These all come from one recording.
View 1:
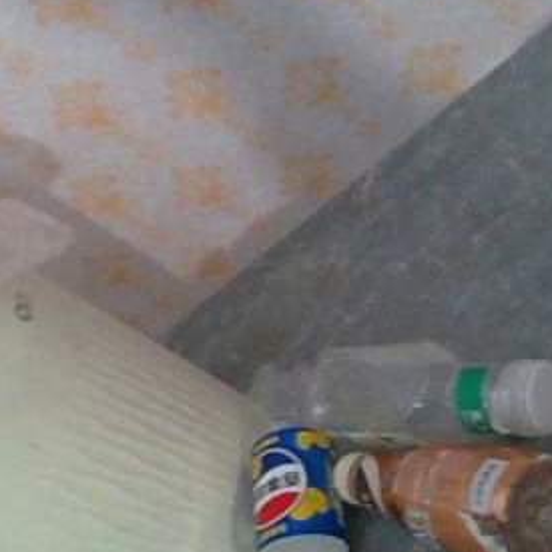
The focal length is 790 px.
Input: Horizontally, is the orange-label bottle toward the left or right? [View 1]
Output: Right.
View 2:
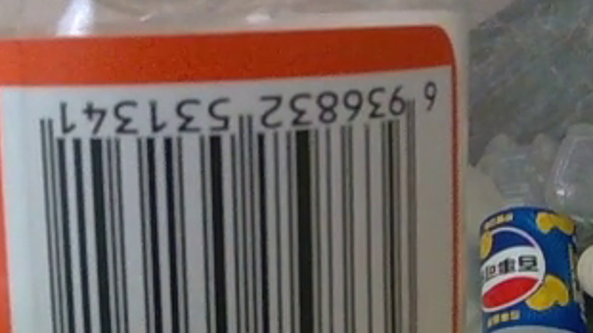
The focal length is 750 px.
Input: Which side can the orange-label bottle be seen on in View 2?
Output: Left.
